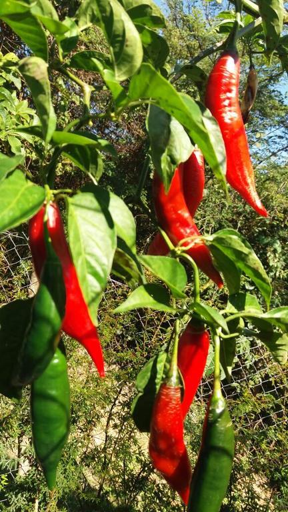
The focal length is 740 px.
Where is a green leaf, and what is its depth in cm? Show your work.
Pixel: (92, 243)
Endpoints: (89, 192), (95, 320)
Span in pixels = √((95 − 89)² + (320 − 192)²) = 128 px
Real span ≈ 7.8 cm
Distance = focal length × real span ÷ span in pixels = 740 × 7.8 ÷ 128 = 45.1 cm
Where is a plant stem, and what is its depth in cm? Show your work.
Pixel: (175, 357)
Endpoints: (173, 385), (174, 301)
Span in pixels = √((174 − 173)² + (385 − 301)²) = 84 px
Real span ≈ 6.4 cm
Distance = focal length × real span ÷ span in pixels = 740 × 6.4 ÷ 84 = 56.4 cm
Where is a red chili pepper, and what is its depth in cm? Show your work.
Pixel: (71, 283)
Endpoints: (39, 211), (102, 376)
Span in pixels = √((102 − 39)² + (376 − 211)²) = 177 px
Real span ≈ 11.8 cm
Distance = focal length × real span ÷ span in pixels = 740 × 11.8 ÷ 177 = 49.3 cm
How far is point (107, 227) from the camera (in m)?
0.455
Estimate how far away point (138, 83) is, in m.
0.455
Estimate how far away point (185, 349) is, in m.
0.611
